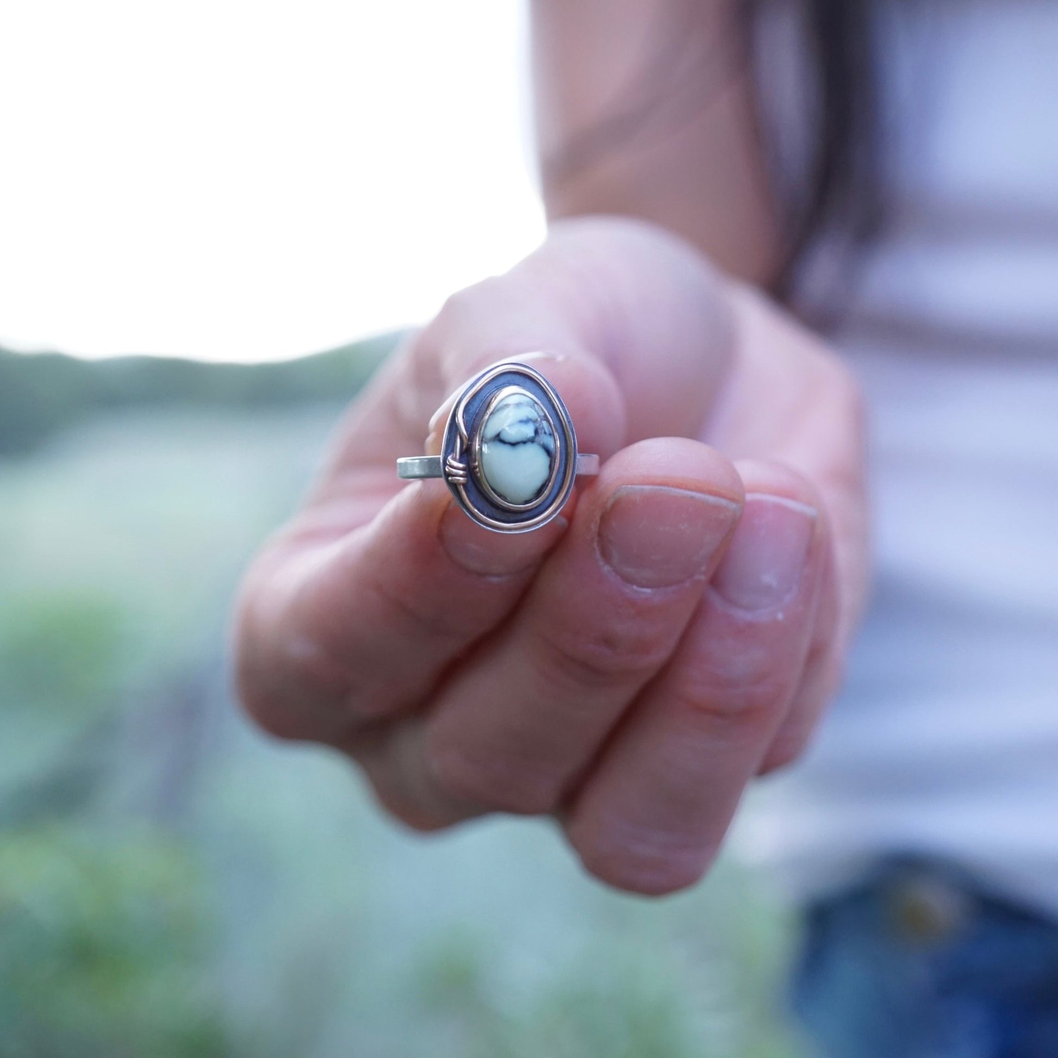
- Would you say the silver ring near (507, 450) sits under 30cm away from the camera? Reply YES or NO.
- YES
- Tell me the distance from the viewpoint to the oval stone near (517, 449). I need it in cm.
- 15.7cm
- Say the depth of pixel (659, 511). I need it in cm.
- 15.0cm
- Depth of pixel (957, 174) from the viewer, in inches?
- 8.9in
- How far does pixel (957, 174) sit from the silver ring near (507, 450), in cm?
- 11.0cm
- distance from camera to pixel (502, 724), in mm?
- 174mm
